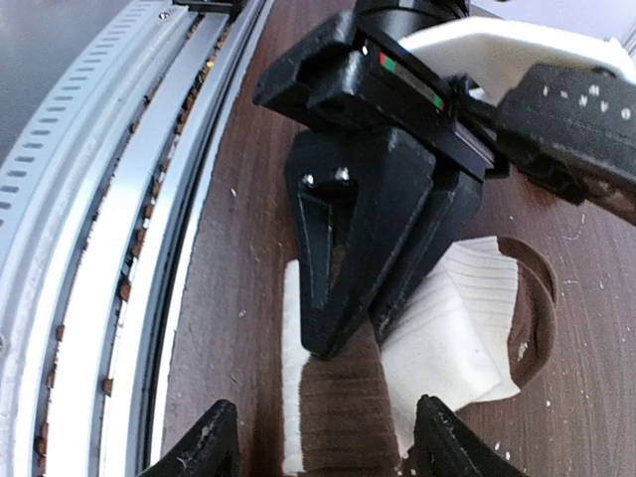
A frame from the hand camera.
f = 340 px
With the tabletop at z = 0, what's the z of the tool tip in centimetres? 4.0 cm
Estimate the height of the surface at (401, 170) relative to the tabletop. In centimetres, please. 7.5 cm
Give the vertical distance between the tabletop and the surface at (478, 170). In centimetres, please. 6.8 cm
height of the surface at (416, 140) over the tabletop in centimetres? 8.0 cm
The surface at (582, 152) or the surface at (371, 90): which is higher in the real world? the surface at (582, 152)
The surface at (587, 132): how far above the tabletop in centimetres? 12.2 cm
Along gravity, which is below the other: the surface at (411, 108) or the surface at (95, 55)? the surface at (95, 55)
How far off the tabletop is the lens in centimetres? 14.5 cm
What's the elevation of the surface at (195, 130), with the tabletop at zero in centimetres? 0.0 cm
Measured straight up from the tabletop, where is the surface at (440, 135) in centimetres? 8.0 cm
